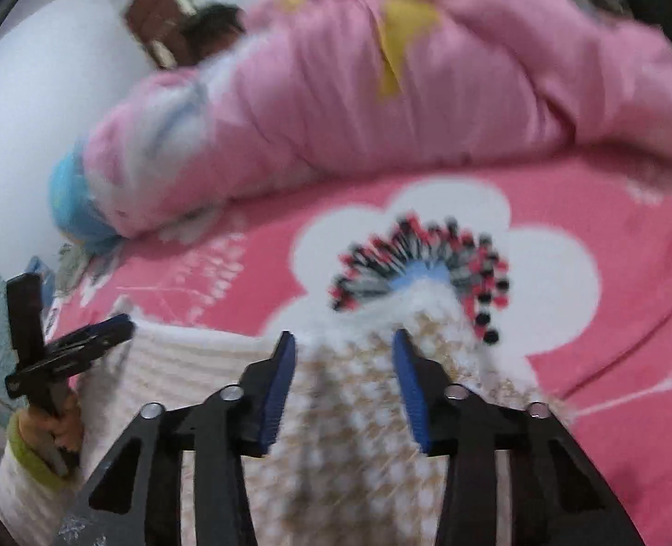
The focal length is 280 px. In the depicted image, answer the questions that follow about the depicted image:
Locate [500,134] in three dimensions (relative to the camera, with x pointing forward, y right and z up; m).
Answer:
(0.200, 0.146, 0.124)

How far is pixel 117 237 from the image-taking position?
2.100ft

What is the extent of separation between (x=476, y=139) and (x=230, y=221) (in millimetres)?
310

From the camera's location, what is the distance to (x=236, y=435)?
2.50 inches

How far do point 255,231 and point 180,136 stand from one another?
0.489 feet

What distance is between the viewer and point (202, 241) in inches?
14.53

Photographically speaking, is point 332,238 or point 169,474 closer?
point 169,474

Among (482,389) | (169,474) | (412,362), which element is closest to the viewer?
(169,474)

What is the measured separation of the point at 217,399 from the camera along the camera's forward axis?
74 millimetres

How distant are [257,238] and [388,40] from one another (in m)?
0.24

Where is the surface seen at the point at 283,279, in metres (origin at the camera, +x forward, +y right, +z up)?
(0.252, -0.047, -0.006)

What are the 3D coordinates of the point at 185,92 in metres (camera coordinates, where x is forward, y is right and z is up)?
(0.258, -0.185, 0.218)

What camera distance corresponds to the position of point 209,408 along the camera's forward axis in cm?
7.0

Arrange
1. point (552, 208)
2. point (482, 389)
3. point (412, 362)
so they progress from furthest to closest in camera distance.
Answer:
point (552, 208)
point (482, 389)
point (412, 362)

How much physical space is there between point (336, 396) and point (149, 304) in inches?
13.33

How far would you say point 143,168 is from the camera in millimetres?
297

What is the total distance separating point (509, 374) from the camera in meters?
0.13

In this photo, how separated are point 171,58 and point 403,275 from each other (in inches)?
112.05

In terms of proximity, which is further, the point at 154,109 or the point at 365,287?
the point at 154,109

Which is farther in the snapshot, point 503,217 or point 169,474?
point 503,217

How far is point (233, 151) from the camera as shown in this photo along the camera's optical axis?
271 mm

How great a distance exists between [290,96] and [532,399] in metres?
0.30

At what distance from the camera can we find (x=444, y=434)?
6.3 cm
